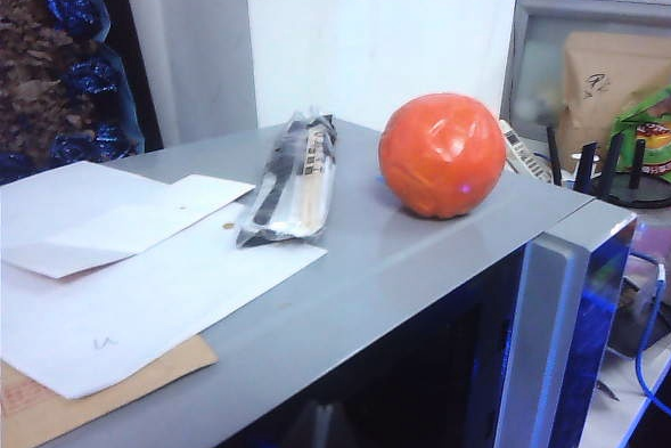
Operator: After a 10 cm push forward along its pointing axis, is the end effector still shy of the brown envelope at x=37, y=414? Yes or no?
Robot: No.
Operator: Does the brown envelope at x=37, y=414 lie left or right of the jaws?
Robot: Left.
Operator: Up-down offset from the TCP line to the brown envelope at x=37, y=414, per the wrist camera?
Robot: 6.4 cm down.
Operator: How far forward is the plastic-wrapped packet, measured from the fingertips along where the gripper points?
Robot: ~21.6 cm.
Operator: Is the plastic-wrapped packet on the left or right of the gripper as seen in the photo?
Robot: Left.
